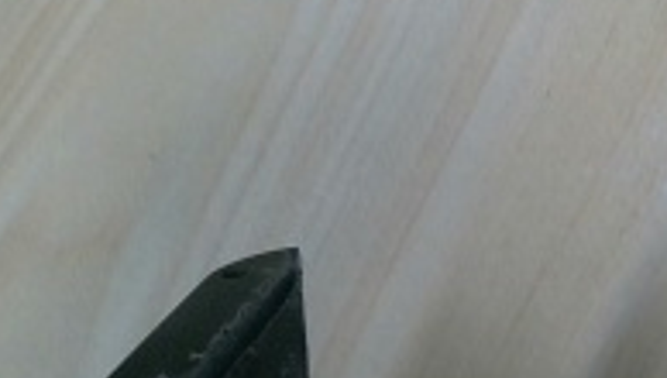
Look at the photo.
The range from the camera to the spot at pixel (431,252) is 13.6cm.
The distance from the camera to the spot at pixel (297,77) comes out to 15.0cm.
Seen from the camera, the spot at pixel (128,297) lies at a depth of 14.8cm.
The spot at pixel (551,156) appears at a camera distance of 13.5cm.
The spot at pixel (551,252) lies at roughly 13.1cm from the camera.
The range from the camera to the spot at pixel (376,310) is 13.6cm.
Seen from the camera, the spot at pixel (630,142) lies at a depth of 13.2cm.
